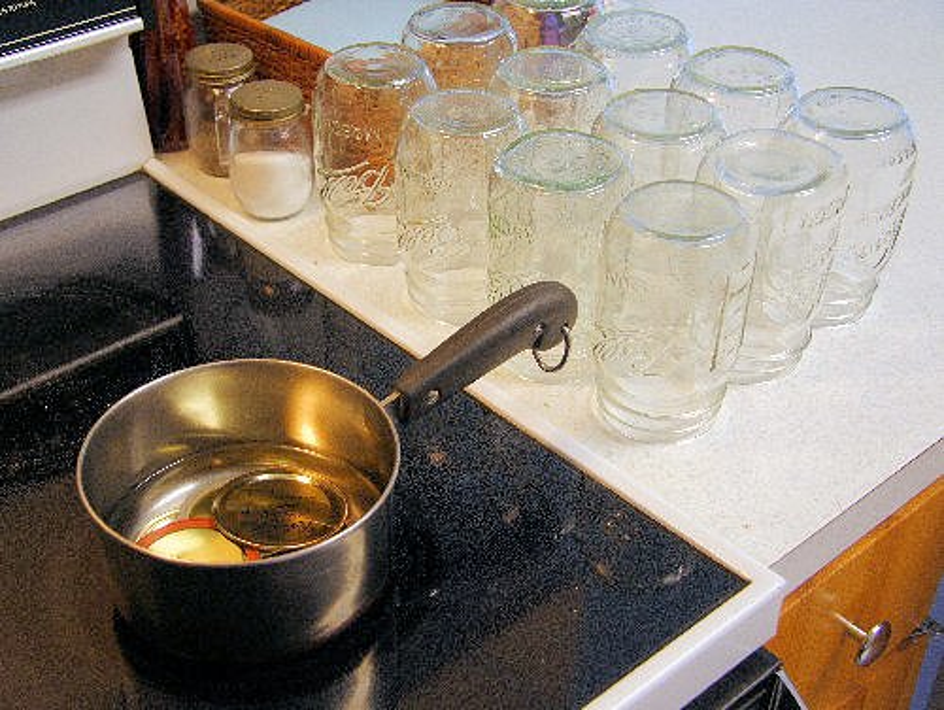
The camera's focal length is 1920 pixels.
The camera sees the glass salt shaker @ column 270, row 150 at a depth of 1224 mm.
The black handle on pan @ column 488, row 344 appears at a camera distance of 1000 mm.
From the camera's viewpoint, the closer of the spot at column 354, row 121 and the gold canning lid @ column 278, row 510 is the gold canning lid @ column 278, row 510.
